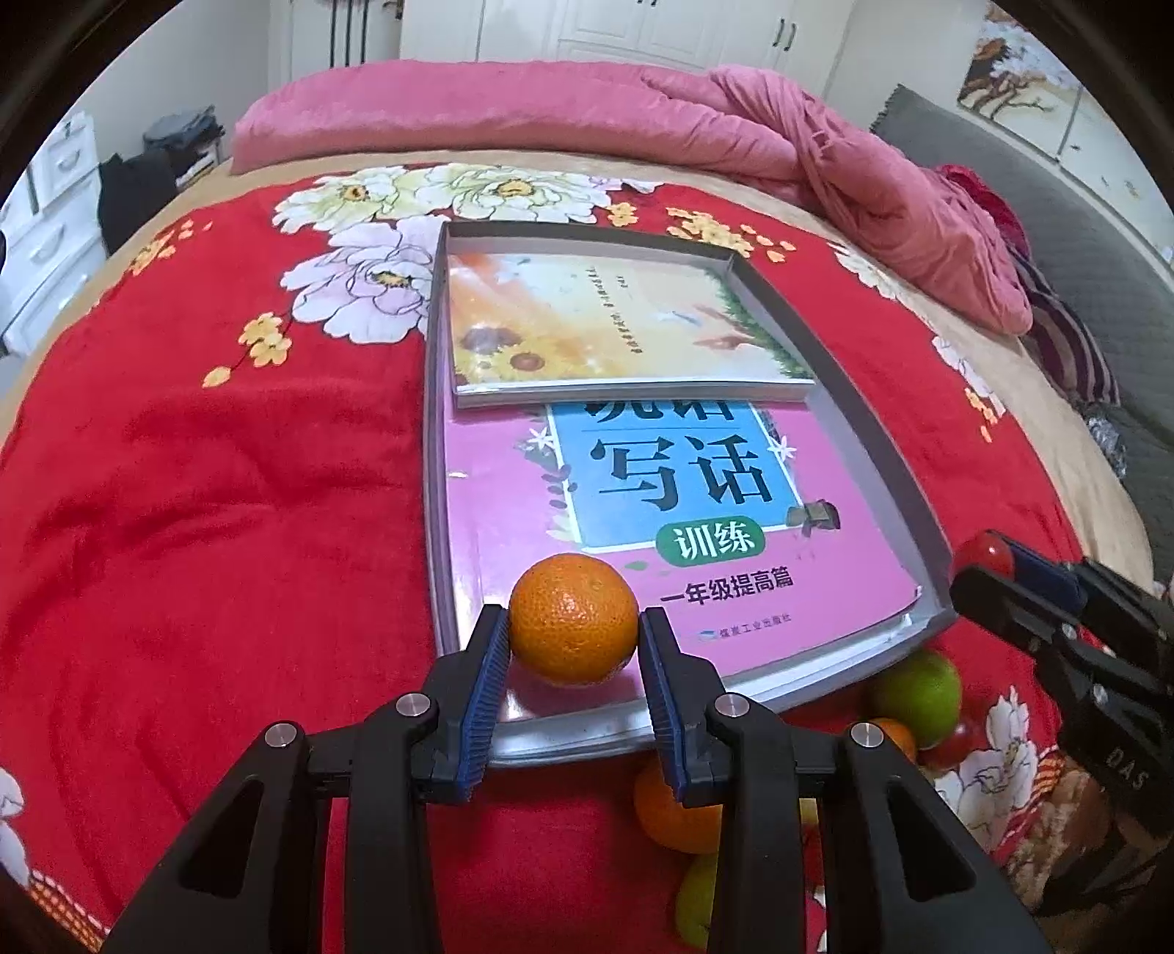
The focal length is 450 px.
To fit around the orange mandarin, the fingers should spread 3.4 cm.
A straight line from the grey tray @ (x=874, y=434) to the orange mandarin @ (x=574, y=618) would be 20.6 cm long.
Of the grey tray and the orange mandarin, the shallower in depth is the orange mandarin.
